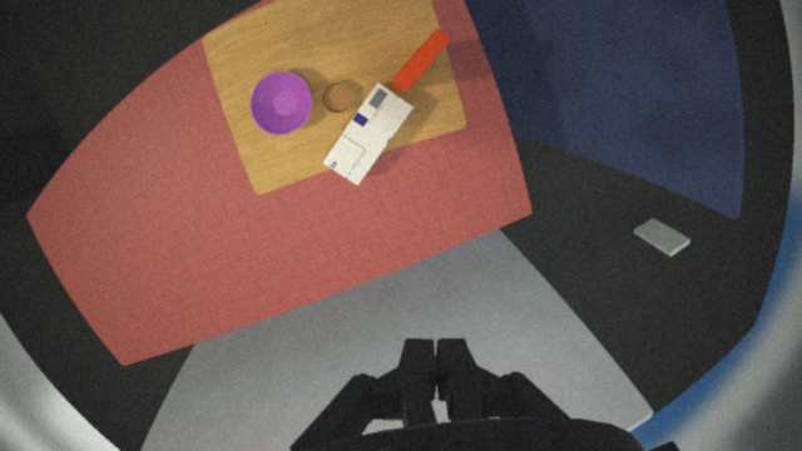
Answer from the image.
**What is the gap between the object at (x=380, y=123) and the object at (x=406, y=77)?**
10 millimeters

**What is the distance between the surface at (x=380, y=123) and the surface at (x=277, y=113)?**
172 millimeters

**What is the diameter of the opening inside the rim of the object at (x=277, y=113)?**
95 millimeters

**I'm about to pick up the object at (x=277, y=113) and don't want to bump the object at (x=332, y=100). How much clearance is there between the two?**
17 millimeters

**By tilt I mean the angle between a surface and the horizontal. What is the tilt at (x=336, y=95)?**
0 degrees

